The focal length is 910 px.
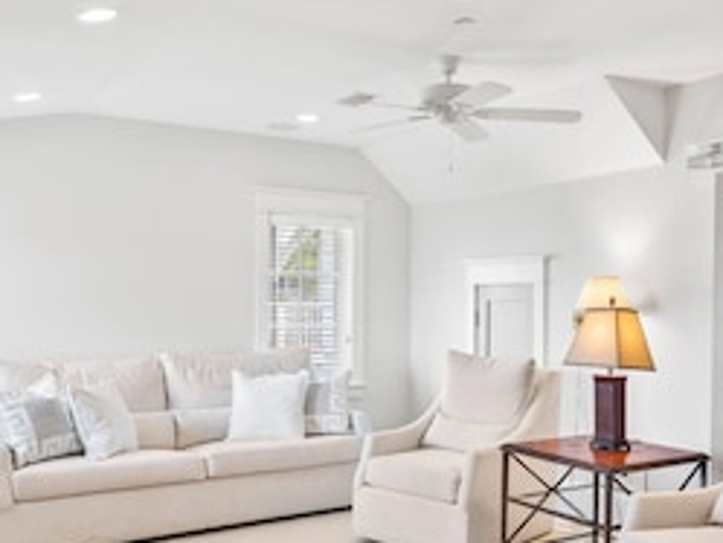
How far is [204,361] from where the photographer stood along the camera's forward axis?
5923mm

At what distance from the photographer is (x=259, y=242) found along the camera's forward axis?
667 cm

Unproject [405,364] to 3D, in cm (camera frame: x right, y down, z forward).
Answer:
(36, 76, 728)

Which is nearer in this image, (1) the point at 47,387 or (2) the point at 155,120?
(1) the point at 47,387

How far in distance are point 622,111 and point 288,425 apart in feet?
8.81

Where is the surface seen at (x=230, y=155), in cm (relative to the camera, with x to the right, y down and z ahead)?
(-93, -82, 658)

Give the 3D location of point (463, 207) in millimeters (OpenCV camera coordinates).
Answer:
(762, -462, 6738)

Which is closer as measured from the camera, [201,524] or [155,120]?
[201,524]

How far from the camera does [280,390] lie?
18.5 ft

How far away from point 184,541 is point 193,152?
9.08ft

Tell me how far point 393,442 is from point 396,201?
2643mm

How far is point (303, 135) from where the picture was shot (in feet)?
21.8

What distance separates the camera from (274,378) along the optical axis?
5.68 metres

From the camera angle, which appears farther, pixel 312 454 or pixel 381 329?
pixel 381 329

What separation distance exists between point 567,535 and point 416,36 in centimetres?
283

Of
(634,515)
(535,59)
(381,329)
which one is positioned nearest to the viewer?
(634,515)

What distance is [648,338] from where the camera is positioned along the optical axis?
5.12 metres

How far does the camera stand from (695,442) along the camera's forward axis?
188 inches

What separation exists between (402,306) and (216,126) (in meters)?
2.04

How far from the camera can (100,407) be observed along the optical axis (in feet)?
16.5

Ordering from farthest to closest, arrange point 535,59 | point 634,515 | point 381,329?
point 381,329 > point 535,59 > point 634,515

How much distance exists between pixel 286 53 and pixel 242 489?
8.01 ft

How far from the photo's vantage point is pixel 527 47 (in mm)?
4344
